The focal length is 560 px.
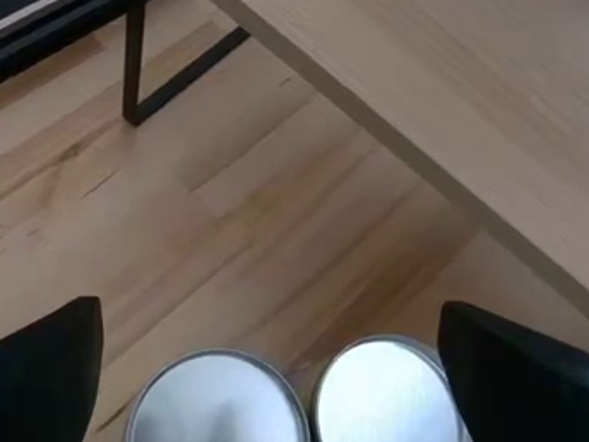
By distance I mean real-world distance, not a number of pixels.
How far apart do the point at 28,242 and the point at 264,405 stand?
176 millimetres

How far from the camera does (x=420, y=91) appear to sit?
0.226 metres

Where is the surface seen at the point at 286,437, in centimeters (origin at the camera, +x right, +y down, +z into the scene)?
(-0.3, 8.2, 20.9)

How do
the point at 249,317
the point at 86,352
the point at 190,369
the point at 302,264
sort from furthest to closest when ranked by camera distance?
the point at 302,264 → the point at 249,317 → the point at 190,369 → the point at 86,352

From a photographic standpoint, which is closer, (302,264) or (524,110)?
(524,110)

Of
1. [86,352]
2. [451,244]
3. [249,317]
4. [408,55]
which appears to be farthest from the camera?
[451,244]

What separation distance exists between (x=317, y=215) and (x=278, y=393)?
0.163m

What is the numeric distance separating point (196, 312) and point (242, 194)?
0.271 ft

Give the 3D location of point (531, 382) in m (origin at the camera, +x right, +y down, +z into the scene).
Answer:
(0.034, 0.024, 0.084)

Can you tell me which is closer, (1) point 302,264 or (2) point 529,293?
(1) point 302,264

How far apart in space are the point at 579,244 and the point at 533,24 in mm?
105

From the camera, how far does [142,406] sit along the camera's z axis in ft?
0.651

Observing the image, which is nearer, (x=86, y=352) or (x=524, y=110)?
(x=86, y=352)

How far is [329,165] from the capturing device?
0.378 metres

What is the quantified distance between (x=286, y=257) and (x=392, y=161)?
0.109 m

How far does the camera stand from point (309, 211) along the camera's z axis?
1.180 ft

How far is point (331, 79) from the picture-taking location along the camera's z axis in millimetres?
218

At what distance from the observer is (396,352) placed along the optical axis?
236 millimetres

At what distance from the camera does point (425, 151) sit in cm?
21.4

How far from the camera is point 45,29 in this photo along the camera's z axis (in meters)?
0.339

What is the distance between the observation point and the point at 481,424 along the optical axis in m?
0.097

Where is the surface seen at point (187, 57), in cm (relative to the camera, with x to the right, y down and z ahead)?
(-7.5, -11.3, 38.1)

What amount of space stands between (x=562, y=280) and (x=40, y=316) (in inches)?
9.78
